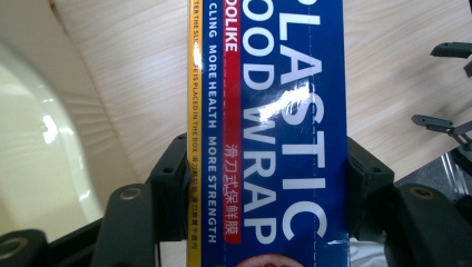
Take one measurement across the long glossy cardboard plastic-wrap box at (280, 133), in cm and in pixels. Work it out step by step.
Actual span ≈ 5.4 cm
Edges: (188, 133), (345, 133)
Span in the image = 345 - 188 = 157 px
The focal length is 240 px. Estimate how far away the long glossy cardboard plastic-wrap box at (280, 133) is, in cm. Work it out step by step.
Depth = focal length · actual span / span in the image = 240 · 5.4 / 157 = 8.3 cm
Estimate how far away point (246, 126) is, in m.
0.081
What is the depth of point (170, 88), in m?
0.298
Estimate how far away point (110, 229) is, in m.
0.054
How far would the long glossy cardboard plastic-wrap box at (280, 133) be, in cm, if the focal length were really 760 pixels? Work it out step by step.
Depth = focal length · actual span / span in the image = 760 · 5.4 / 157 = 26.1 cm
